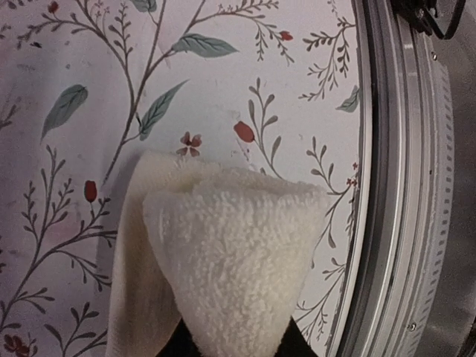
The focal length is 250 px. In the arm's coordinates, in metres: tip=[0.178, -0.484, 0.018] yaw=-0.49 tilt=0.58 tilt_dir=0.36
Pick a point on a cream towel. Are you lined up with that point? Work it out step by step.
Cream towel: pixel (233, 232)
Going straight down, the gripper lands at: (221, 286)
Offset right in the image ≈ -0.012 m, ignoring height (the point only appears right of the landing spot because of the viewpoint)
Offset up in the image ≈ 0.038 m
Image right, in the arm's axes = (cos(yaw), sin(yaw)) = (cos(-0.49), sin(-0.49)) = (0.882, -0.471)
Image up, in the arm's axes = (-sin(yaw), cos(yaw)) = (0.471, 0.882)
Move = offset right × image right + offset up × image up = -0.012 × (0.882, -0.471) + 0.038 × (0.471, 0.882) = (0.007, 0.039) m
New position = tip + move = (0.178, -0.484) + (0.007, 0.039) = (0.185, -0.445) m
Length of the move = √(0.007² + 0.039²) = 0.040 m
Lined up (within 0.02 m)? 0.040 ≥ 0.02, so no
